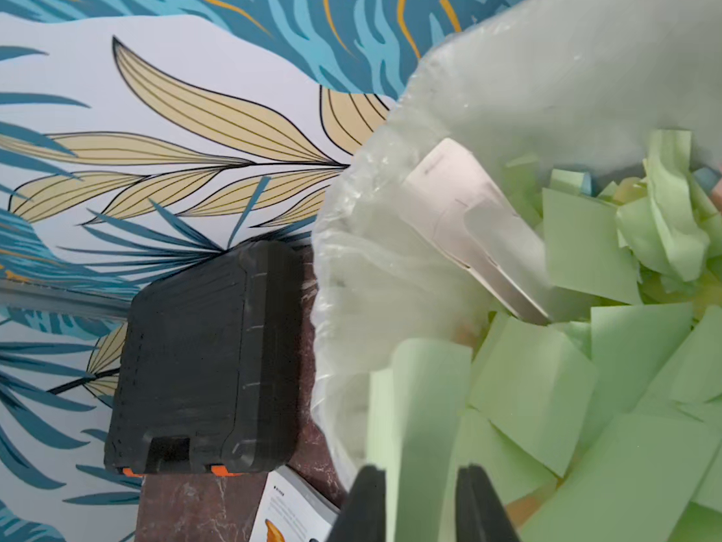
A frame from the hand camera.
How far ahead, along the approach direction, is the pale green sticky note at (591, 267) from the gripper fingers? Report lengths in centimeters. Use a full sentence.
Moving straight along its axis, the tool tip reaches the level of the pale green sticky note at (591, 267) after 13.5 cm.

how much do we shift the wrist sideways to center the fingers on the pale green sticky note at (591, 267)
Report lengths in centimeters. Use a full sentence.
To line the gripper up with the pale green sticky note at (591, 267), it needs to move 8.8 cm right.

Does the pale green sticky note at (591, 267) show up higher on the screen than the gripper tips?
Yes.

